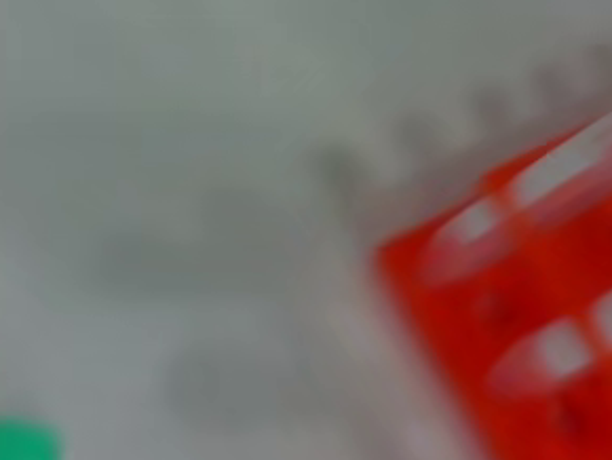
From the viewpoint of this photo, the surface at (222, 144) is 13.8 inches away.
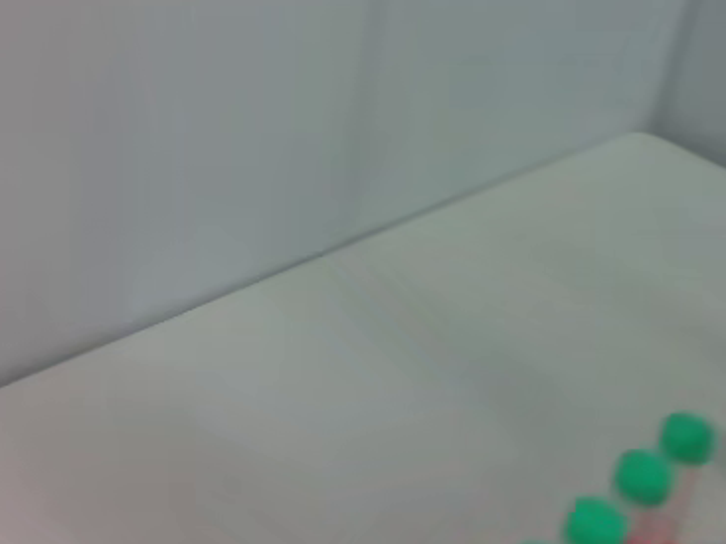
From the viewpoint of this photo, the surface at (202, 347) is 25.5 inches away.
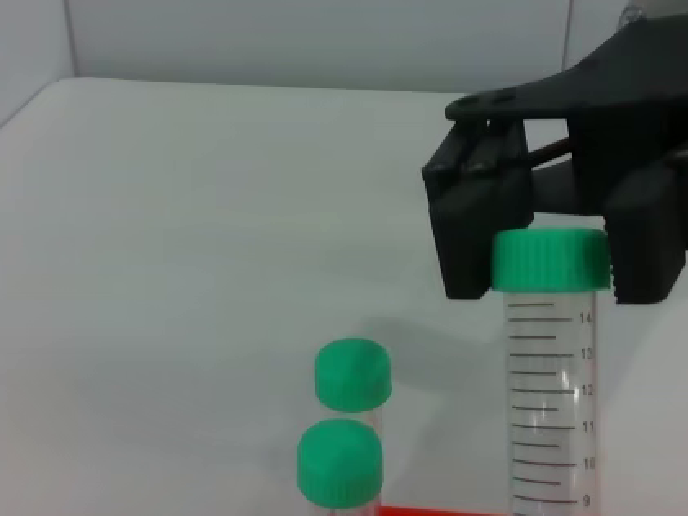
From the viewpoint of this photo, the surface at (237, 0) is 29.6 inches away.
